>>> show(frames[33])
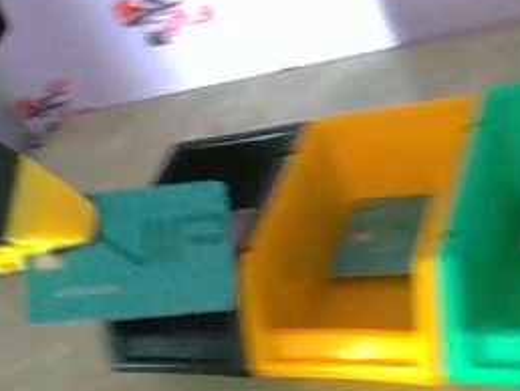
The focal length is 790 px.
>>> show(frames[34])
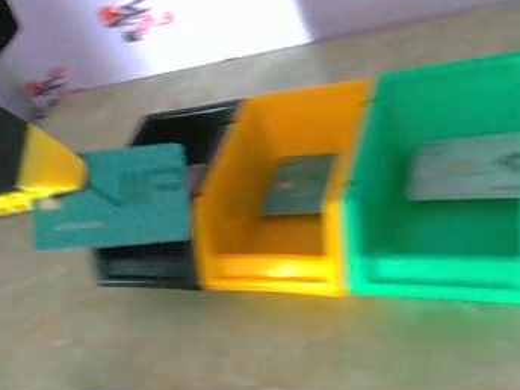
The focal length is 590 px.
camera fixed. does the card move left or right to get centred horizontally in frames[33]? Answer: right
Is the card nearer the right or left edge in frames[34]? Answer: left
